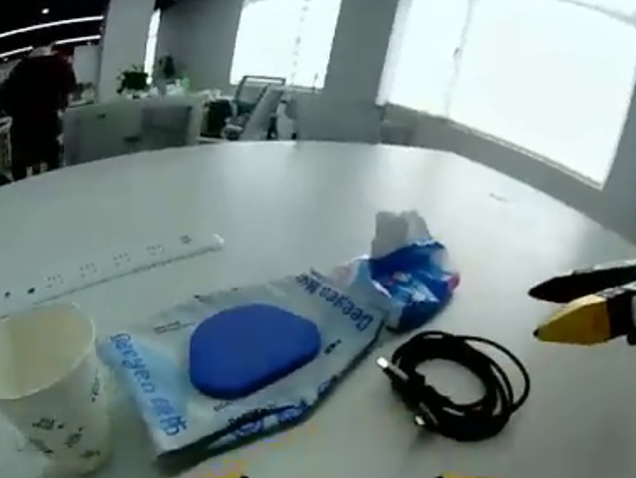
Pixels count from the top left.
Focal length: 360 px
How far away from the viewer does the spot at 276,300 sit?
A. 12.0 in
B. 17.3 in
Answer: A
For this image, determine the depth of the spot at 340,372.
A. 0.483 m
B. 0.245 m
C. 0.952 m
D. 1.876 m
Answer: B
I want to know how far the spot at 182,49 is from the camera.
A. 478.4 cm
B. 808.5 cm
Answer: A
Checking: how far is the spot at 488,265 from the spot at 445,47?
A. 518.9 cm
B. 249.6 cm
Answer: B
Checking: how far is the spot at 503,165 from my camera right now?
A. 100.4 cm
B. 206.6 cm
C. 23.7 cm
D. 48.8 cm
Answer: B
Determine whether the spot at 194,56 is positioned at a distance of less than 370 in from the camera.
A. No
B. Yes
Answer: B
